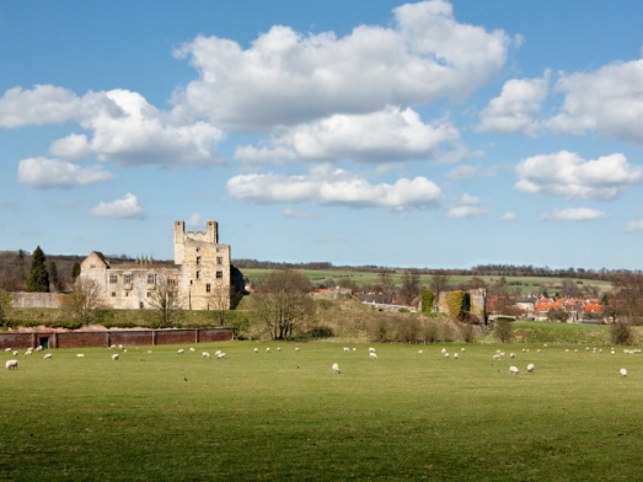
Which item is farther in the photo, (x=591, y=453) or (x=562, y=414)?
(x=562, y=414)

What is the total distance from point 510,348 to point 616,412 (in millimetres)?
53083

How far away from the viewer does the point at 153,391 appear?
31.7m

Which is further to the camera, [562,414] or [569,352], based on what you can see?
[569,352]

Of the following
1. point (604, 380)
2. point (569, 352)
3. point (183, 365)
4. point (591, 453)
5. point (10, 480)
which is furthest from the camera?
point (569, 352)

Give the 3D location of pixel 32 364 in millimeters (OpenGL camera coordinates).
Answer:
(-16102, -6908, -48696)

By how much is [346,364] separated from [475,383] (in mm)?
15146

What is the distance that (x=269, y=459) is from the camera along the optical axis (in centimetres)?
1777

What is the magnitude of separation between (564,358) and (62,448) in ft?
166

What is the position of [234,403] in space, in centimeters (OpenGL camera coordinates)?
(-282, -530, -2795)

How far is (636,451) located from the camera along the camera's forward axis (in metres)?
19.0

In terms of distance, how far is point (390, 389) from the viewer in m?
34.6

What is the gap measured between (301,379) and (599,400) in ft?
46.9

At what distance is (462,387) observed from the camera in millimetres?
35660

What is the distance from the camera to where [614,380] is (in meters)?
41.3

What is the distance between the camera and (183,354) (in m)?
63.9

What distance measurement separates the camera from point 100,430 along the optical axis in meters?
21.2

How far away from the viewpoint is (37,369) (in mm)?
44058

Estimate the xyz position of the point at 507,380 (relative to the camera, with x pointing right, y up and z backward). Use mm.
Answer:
(8907, -6688, -40471)

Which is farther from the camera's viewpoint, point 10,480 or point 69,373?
point 69,373

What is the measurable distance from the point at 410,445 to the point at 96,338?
5812cm

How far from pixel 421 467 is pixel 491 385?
2103cm

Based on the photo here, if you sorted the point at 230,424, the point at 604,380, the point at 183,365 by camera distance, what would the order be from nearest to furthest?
1. the point at 230,424
2. the point at 604,380
3. the point at 183,365
